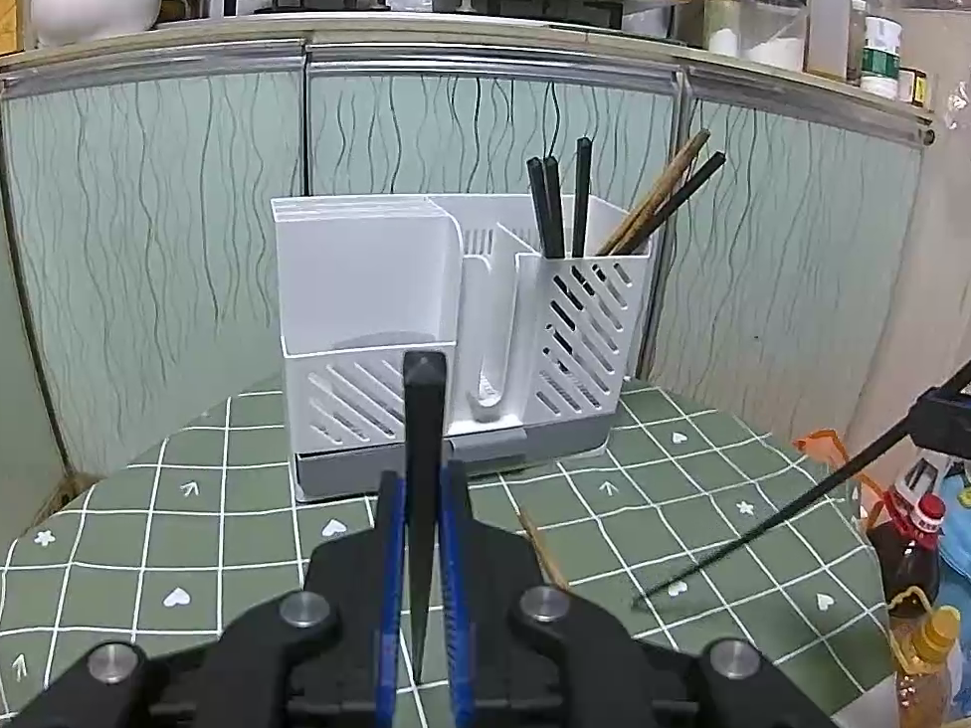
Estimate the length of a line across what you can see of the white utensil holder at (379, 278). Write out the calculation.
True size ≈ 18.3 cm
Opposite edges: (459, 195), (476, 463)
Apparent size = √((476 - 459)² + (463 - 195)²) = 269 px
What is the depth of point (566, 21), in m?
0.90
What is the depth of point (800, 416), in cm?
83.2
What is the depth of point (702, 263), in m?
0.73
